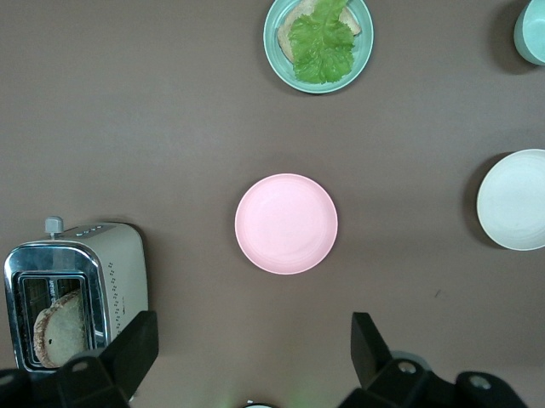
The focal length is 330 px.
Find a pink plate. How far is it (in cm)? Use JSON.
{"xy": [286, 214], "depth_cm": 66.0}
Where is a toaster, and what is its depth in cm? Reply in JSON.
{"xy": [95, 259], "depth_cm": 50.1}
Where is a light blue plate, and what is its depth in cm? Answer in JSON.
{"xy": [362, 44], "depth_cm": 60.6}
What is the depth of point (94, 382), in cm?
10.0
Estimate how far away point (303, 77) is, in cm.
61.6
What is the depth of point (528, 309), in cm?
69.1
